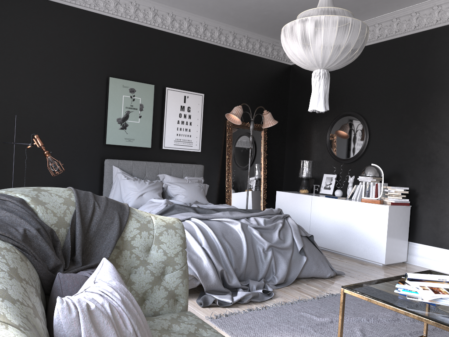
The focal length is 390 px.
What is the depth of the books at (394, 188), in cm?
588.0
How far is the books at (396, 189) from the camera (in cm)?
589.7
